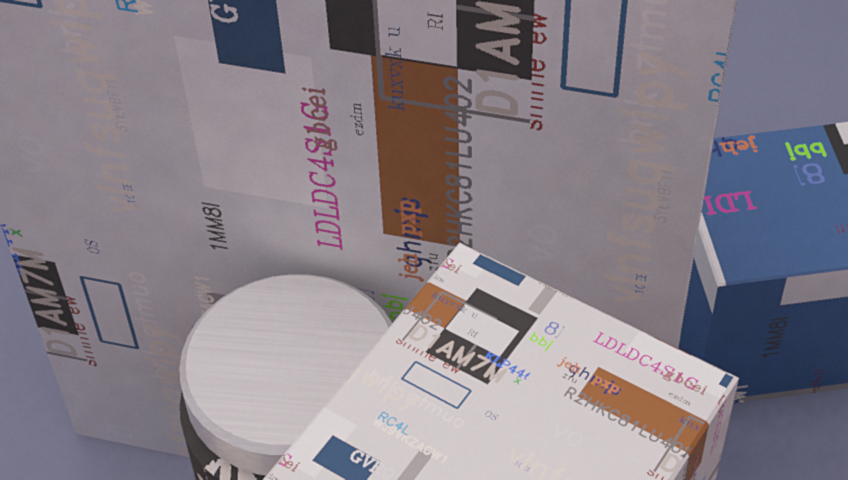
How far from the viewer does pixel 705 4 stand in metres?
0.34

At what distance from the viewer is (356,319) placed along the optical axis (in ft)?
1.43

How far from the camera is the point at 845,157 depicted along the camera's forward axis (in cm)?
54.3

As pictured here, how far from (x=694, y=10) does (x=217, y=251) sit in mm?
174

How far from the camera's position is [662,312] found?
42.7 cm

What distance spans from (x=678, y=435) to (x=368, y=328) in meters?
0.14

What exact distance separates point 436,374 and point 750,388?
26.0 cm

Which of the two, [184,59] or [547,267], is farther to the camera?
[547,267]

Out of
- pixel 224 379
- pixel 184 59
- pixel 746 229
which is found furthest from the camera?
pixel 746 229

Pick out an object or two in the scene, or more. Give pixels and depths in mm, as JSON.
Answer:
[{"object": "jar", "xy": [269, 369], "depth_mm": 424}]

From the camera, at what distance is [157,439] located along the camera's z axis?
0.55 metres

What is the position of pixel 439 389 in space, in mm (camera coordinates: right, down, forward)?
(3, 31, 324)

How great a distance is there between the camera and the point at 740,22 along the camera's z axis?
2.285 ft

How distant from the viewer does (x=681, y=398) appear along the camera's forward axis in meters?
0.32

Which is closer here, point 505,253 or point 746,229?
point 505,253

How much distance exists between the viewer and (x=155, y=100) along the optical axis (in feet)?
1.35

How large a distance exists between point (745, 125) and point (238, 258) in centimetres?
28.0

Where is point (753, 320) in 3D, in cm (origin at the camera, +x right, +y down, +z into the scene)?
(11.2, 2.7, 52.6)
